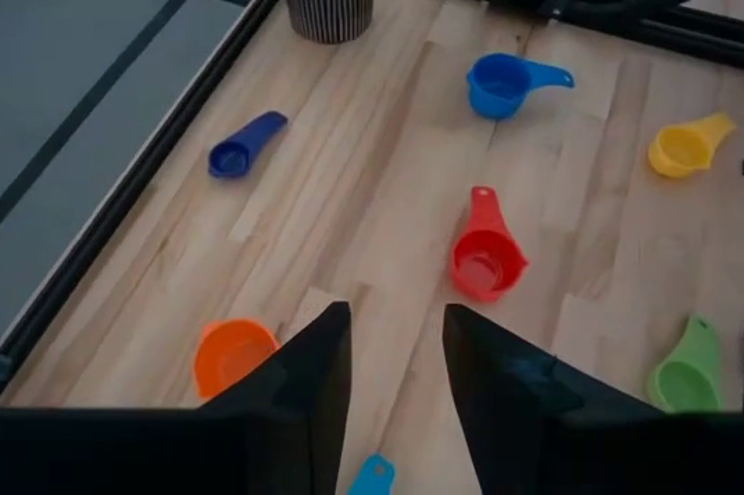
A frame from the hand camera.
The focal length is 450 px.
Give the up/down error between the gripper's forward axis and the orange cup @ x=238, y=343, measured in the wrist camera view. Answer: down: 19.1 centimeters
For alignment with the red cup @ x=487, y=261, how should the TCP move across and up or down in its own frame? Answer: right: 13.1 centimeters; down: 13.1 centimeters
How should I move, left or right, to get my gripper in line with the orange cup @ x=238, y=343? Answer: left
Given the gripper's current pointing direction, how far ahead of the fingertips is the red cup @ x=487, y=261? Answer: about 38.0 centimeters
